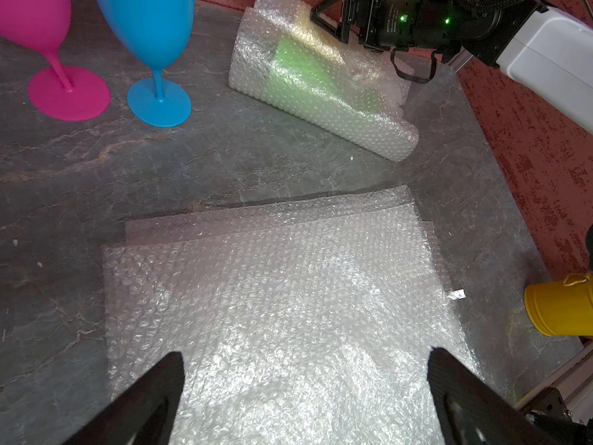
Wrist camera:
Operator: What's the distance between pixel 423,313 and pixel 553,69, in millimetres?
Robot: ~299 millimetres
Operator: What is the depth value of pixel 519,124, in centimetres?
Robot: ~60.0 centimetres
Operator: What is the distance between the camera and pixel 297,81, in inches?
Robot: ~13.4 inches
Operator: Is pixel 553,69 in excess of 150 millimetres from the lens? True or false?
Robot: true
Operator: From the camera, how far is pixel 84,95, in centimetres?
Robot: ~31.0 centimetres
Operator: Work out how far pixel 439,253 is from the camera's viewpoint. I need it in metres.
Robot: ~0.435 metres
